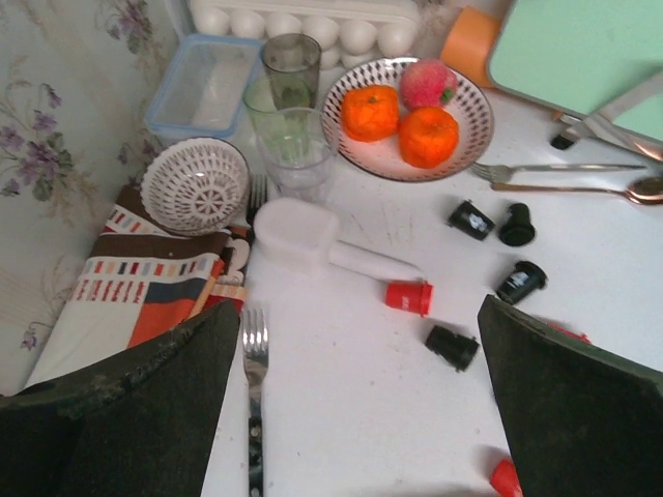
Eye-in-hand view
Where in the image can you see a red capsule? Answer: 408,297
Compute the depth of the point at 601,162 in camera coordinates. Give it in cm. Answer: 49.9
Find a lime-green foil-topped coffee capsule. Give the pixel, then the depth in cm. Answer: Lime-green foil-topped coffee capsule not visible.
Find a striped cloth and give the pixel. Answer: 135,290
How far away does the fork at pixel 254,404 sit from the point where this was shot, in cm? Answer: 36.6
